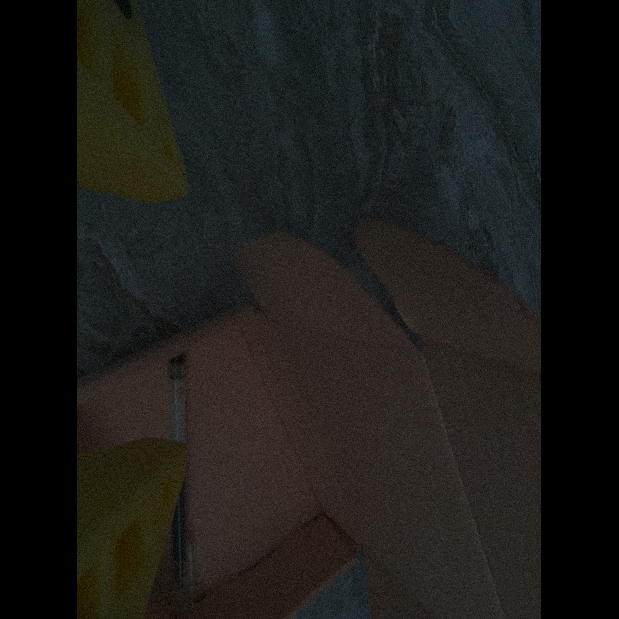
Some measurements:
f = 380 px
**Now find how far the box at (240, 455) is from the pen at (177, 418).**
4.5 cm.

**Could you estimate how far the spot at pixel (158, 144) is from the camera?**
7.4 cm.

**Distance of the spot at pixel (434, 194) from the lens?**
26.8 cm.

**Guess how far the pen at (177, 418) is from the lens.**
20.2 cm.

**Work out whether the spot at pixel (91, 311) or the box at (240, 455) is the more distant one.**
The box at (240, 455).

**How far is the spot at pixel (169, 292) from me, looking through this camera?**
19.6 cm.

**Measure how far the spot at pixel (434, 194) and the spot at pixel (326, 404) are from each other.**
18.1 cm.

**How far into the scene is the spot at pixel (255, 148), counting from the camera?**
20.8 cm.

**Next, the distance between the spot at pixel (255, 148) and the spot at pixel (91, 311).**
12.0 cm.

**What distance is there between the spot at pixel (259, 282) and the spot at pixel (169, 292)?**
6.5 cm.

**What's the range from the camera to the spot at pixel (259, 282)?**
15.7 cm.

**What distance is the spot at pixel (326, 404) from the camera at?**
16.4 cm.

